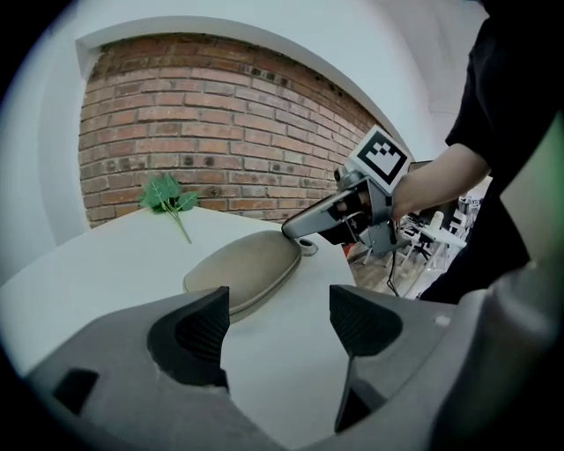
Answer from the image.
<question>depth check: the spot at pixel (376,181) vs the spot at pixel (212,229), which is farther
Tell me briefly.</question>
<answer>The more distant is the spot at pixel (212,229).</answer>
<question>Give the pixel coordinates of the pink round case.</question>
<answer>I don't see the pink round case anywhere in the frame.</answer>
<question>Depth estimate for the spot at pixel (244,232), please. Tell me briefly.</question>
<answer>Approximately 298 mm.</answer>
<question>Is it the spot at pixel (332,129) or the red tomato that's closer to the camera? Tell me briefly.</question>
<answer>I can't spot any red tomato.</answer>
